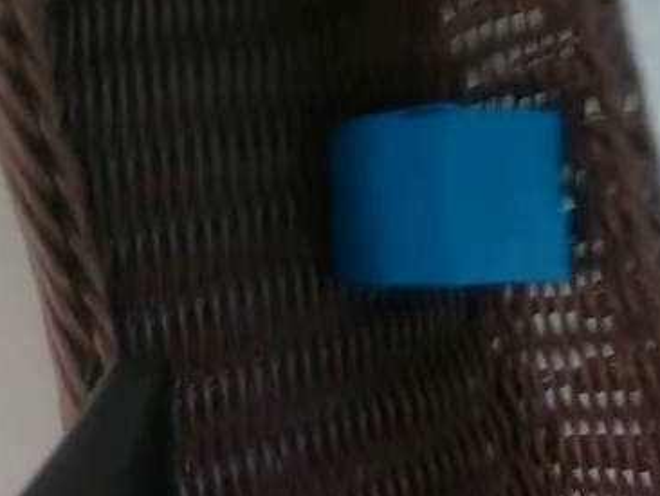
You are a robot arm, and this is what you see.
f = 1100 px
[request] if the fingers only open to 4 inches, is the large blue block near (446, 190) narrow enough for them? True or false?
[reply] true
[request] Right or left? Which way must the large blue block near (446, 190) be moved for it to appear horizontally centred in the photo?
[reply] left
